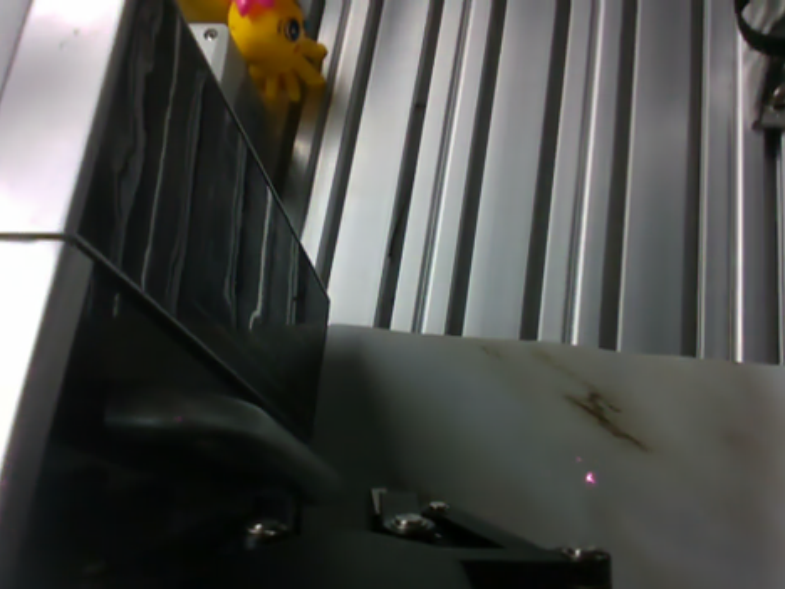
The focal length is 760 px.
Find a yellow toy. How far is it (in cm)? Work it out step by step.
Location: (264, 39)
Endpoints: (246, 61), (304, 32)
Apparent size = √((304 - 246)² + (61 - 32)²) = 65 px
Real size ≈ 4.0 cm
Distance from the camera = focal length · real size / apparent size = 760 · 4.0 / 65 = 46.8 cm
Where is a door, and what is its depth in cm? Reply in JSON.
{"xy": [202, 287], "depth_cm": 22.7}
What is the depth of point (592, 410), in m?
0.38
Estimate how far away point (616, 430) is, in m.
0.38
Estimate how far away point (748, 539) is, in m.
0.35
